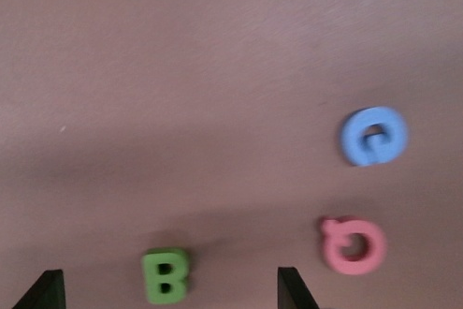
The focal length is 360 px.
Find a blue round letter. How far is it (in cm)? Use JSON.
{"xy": [373, 136], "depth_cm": 19.1}
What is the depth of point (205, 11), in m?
0.191
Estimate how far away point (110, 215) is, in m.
0.207
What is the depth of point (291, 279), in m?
0.134
